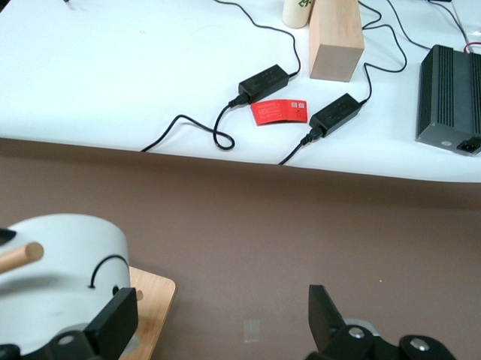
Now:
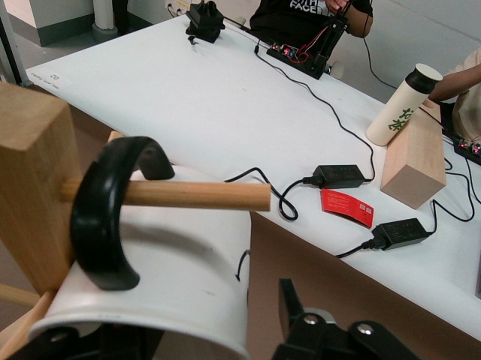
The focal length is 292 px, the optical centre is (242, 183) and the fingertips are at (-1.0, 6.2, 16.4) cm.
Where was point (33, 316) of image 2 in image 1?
out of view
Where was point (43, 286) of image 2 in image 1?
out of view
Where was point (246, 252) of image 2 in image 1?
[105, 259]
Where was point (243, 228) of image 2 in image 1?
[96, 242]
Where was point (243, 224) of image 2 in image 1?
[96, 239]
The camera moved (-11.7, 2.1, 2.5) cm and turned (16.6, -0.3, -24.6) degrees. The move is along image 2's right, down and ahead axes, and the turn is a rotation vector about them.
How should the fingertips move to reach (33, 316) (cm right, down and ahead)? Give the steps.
Match in image 1: out of view, so can't triangulate
Depth by eye ≈ 14.6 cm
Right of the camera ≈ -10.6 cm
Down from the camera ≈ 6.7 cm
From the fingertips = (right, down, depth) - fingertips = (-10.6, 6.7, 14.6) - (-1.0, 6.2, 16.4) = (-9.6, 0.5, -1.8) cm
Between the fingers? no
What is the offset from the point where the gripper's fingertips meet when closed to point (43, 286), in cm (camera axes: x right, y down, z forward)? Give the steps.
Match in image 1: out of view, so can't triangulate
Depth by eye ≈ 15.5 cm
Right of the camera ≈ -10.7 cm
Down from the camera ≈ 5.6 cm
From the fingertips = (right, down, depth) - fingertips = (-10.7, 5.6, 15.5) - (-1.0, 6.2, 16.4) = (-9.7, -0.6, -0.9) cm
Between the fingers? no
